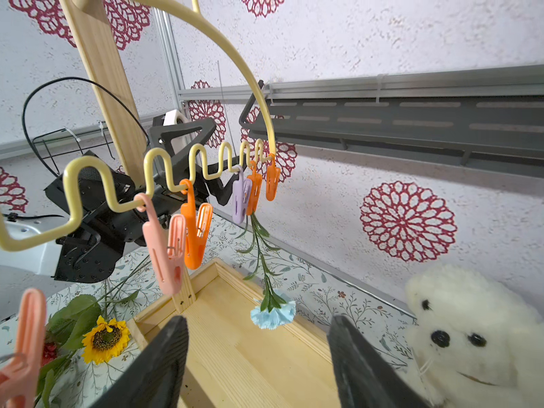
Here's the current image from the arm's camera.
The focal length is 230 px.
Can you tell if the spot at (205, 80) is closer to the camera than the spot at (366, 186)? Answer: no
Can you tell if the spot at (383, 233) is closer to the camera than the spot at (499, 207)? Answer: no
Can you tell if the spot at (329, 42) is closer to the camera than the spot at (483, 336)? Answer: no
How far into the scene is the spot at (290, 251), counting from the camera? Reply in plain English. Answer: It's 71.2 cm away.
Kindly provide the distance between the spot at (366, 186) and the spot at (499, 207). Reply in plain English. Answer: ~20.2 cm
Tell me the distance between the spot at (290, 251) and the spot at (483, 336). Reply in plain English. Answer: approx 47.9 cm
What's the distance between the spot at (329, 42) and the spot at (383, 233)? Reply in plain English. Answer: Straight line: 38.2 cm.
